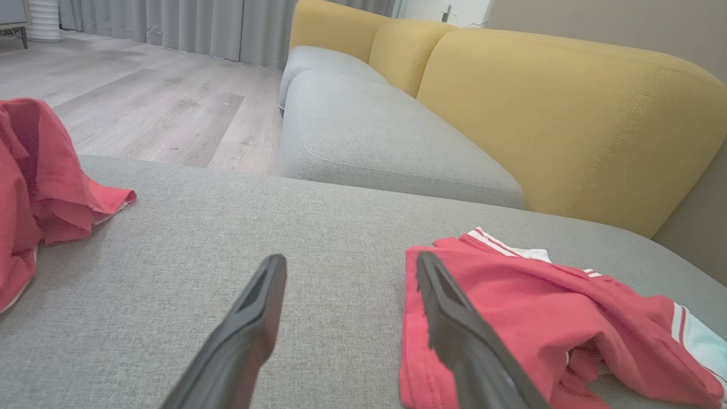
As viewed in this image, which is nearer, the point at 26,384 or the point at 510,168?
the point at 26,384

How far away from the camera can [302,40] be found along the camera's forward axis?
2.741 meters

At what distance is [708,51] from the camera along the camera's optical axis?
818 mm

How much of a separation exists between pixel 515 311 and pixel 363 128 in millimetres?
652

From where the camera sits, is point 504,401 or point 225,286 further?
point 225,286

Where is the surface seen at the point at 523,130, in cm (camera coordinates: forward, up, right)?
(93.0, 19.7, 42.6)

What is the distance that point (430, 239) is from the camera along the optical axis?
378 millimetres

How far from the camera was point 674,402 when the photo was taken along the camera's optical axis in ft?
0.844

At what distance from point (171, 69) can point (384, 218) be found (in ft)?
8.974

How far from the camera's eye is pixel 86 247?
9.75 inches

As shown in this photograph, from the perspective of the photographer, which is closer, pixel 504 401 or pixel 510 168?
pixel 504 401

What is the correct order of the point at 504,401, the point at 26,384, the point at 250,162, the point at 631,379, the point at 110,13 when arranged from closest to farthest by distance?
the point at 504,401, the point at 26,384, the point at 631,379, the point at 250,162, the point at 110,13

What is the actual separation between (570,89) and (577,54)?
10.5 centimetres

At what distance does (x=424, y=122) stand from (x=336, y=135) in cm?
39.6

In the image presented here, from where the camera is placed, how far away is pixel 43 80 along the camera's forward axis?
168.4 cm

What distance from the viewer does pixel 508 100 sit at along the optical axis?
3.350ft

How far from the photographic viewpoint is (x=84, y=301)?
8.13 inches

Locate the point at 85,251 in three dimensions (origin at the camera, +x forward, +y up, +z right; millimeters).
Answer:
(245, -36, -217)

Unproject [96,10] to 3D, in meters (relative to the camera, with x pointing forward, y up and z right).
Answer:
(3.064, 1.821, -2.491)

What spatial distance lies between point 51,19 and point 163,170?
3259 mm

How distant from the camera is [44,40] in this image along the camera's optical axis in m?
2.452

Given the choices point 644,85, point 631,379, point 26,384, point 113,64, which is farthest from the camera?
point 113,64

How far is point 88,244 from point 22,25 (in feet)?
9.975
